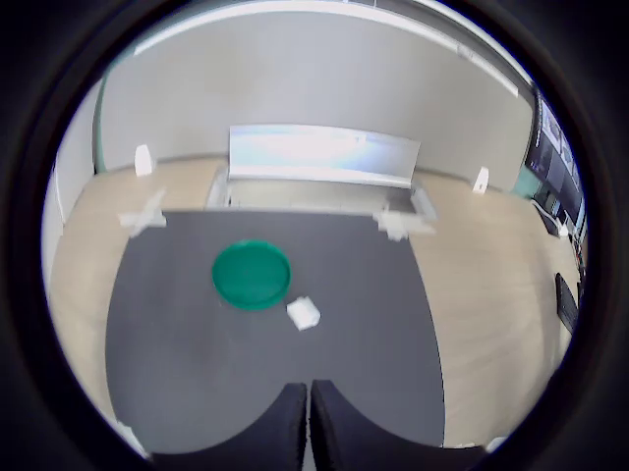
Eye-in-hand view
Operator: I'd like the distance from the camera to point column 238, row 144.
Robot: 395 millimeters
Operator: Estimate depth: point column 325, row 75.
Robot: 323 millimeters
Operator: Determine whether point column 413, row 333 or point column 338, row 115 is closer to the camera.
Robot: point column 413, row 333
Operator: how about point column 348, row 305, is it farther than 210 millimeters from the camera
Robot: yes
Operator: What's the depth of point column 407, row 315 in this frame?
Robot: 278 millimeters
Operator: distance from camera to point column 386, row 118?
Robot: 383 millimeters
